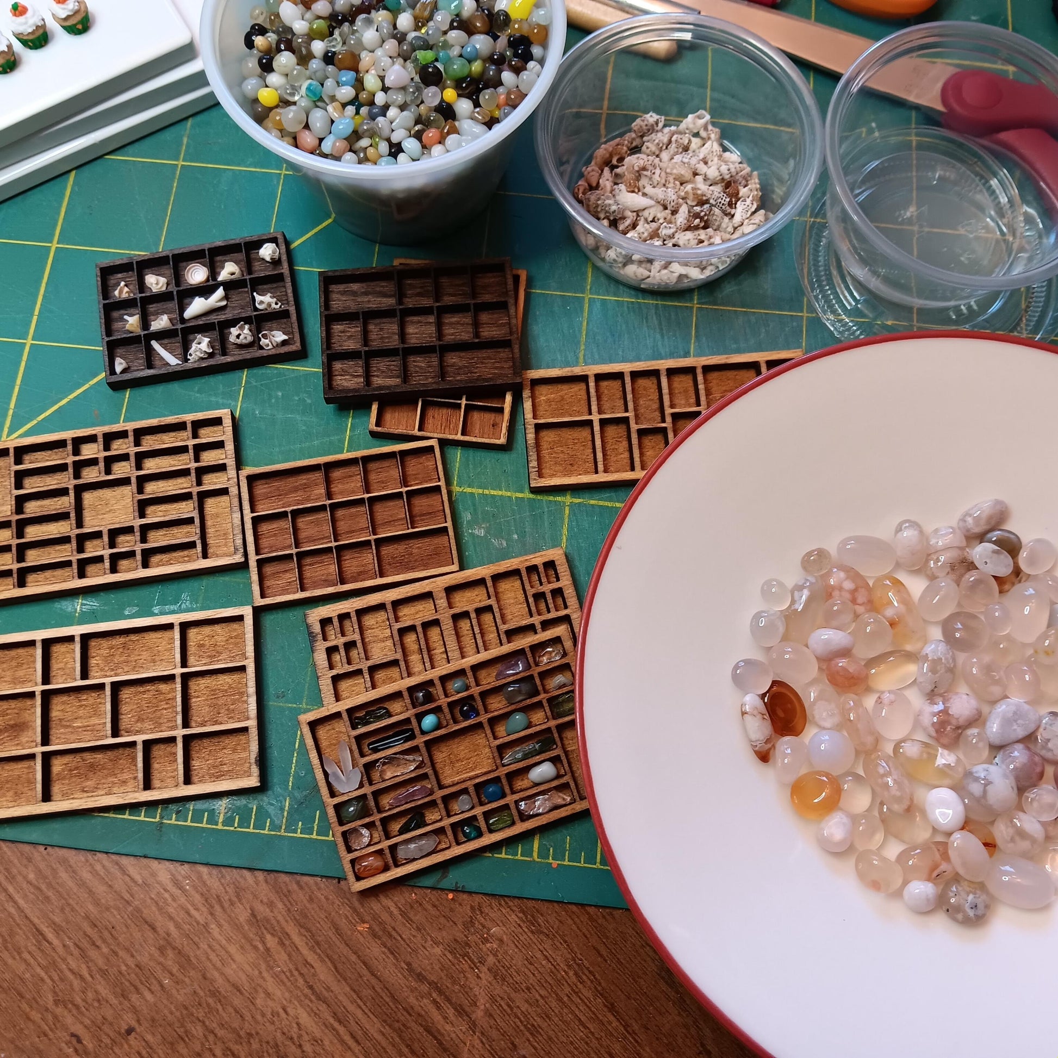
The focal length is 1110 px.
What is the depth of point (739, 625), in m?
0.197
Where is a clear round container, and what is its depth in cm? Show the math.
Position in the image: (675, 93)
Edge pixels: (537, 139), (821, 120)
Span in pixels = √((821 − 537)² + (139 − 120)²) = 285 px
Physical span ≈ 6.2 cm
Depth = focal length × physical span / span in pixels = 1110 × 6.2 / 285 = 24.1 cm
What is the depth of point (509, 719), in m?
0.221
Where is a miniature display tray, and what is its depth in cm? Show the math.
Position in the image: (450, 757)
Edge pixels: (328, 816), (571, 689)
Span in pixels = √((571 − 328)² + (816 − 689)²) = 274 px
Physical span ≈ 5.4 cm
Depth = focal length × physical span / span in pixels = 1110 × 5.4 / 274 = 21.9 cm
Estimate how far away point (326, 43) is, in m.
0.223
